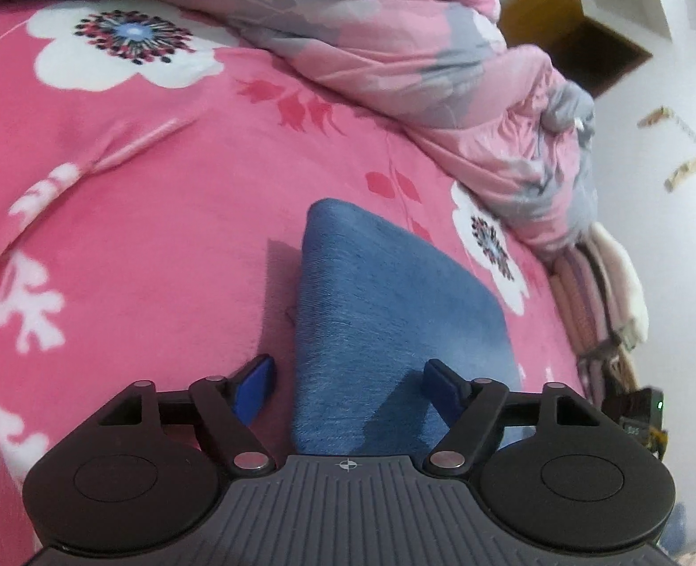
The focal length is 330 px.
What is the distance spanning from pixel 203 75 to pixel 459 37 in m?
0.381

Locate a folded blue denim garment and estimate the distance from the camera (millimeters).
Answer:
(384, 313), 147 millimeters

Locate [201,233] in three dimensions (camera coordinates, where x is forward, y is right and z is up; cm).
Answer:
(16.2, -7.6, 2.6)

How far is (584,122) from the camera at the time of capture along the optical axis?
656 millimetres

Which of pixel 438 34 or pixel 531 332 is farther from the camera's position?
pixel 531 332

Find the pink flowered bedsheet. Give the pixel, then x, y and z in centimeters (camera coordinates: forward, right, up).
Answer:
(148, 225), at (14.0, -9.7, 2.8)

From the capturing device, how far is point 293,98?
0.322m

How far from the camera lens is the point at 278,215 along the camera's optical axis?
0.696ft

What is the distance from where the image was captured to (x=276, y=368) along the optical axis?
0.478 feet

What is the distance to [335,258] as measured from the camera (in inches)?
5.76

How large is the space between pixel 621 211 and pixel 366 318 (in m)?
1.967

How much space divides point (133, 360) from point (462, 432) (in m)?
0.117

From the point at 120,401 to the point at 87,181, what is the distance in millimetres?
116

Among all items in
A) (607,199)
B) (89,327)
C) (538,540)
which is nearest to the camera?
(538,540)

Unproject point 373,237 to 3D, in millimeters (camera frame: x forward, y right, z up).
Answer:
(168, 13, 23)

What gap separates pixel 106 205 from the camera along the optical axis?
12.6cm

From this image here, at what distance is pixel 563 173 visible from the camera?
0.612m

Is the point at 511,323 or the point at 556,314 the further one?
the point at 556,314

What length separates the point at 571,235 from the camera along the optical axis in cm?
72.7
